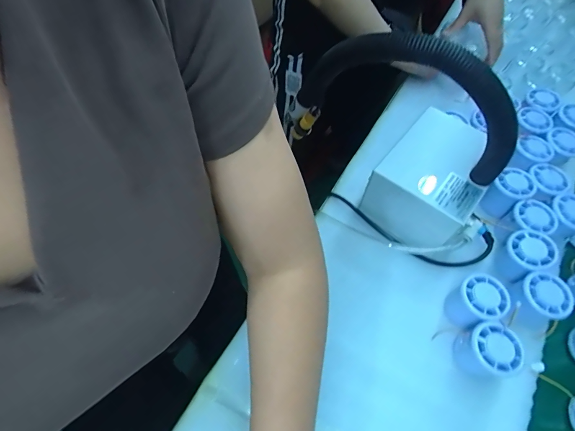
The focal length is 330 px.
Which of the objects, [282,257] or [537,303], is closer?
[282,257]

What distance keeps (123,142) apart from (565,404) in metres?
0.550

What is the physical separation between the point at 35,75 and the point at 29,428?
152 mm

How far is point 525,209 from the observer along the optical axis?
0.466 metres

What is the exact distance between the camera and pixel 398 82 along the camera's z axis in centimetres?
65.7

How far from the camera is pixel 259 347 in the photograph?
0.263 meters

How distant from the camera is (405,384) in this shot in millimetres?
393

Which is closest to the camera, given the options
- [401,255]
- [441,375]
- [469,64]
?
[469,64]

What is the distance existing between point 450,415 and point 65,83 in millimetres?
451

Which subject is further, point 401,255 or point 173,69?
point 401,255

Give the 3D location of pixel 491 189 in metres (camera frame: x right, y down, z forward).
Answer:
(0.302, -0.038, 0.495)

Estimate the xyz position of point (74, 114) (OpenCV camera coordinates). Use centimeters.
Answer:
(-7.8, -3.7, 12.2)

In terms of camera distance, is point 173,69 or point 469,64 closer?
point 173,69

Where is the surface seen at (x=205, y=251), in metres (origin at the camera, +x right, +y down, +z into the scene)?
(-0.049, 0.022, 0.202)

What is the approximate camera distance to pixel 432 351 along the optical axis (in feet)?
1.340

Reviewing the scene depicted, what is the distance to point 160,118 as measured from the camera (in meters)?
0.142

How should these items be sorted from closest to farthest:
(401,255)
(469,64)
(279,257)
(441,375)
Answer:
1. (279,257)
2. (469,64)
3. (441,375)
4. (401,255)

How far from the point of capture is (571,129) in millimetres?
568

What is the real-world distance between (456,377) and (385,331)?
0.090 m

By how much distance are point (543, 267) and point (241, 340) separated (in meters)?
0.387

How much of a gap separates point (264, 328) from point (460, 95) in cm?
52.7

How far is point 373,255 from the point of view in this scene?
452 mm

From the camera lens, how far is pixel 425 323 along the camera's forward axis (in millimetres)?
426
